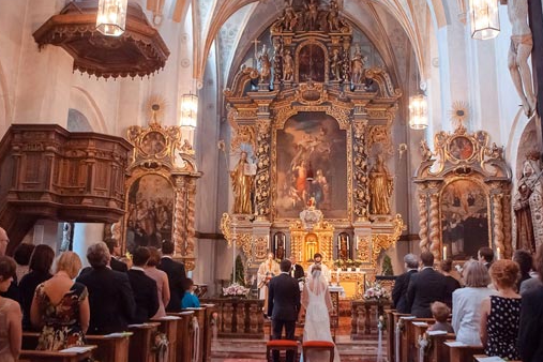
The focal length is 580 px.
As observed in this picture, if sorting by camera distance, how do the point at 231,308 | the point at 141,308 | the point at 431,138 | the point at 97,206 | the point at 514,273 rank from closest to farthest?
1. the point at 514,273
2. the point at 141,308
3. the point at 97,206
4. the point at 231,308
5. the point at 431,138

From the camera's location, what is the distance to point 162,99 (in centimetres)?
1453

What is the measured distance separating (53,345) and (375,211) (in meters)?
15.9

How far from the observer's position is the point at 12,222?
773 cm

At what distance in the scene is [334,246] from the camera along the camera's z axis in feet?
61.7

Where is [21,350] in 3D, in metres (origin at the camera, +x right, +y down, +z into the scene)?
(-1.70, 1.16, 4.01)

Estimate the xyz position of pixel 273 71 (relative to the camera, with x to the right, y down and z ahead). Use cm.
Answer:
(8, -400, 2093)

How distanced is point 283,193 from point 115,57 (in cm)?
1085

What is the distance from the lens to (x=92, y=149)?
8.13m

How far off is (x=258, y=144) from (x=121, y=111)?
6.69 meters

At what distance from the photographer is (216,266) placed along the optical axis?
21.1 metres

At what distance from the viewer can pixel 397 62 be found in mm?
21982

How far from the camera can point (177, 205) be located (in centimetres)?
1421

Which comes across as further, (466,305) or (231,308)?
(231,308)

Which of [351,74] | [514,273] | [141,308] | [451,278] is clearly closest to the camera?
[514,273]

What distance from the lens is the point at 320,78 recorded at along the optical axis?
21067mm

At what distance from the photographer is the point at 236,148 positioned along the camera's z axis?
20376mm

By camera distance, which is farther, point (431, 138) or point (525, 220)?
point (431, 138)

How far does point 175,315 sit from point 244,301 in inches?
208

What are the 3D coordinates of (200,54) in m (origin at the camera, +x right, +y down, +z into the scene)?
(-2.19, -3.94, 17.89)

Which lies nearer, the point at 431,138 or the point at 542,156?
the point at 542,156

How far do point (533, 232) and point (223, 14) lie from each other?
1247 cm

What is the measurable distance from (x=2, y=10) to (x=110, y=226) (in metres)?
5.76
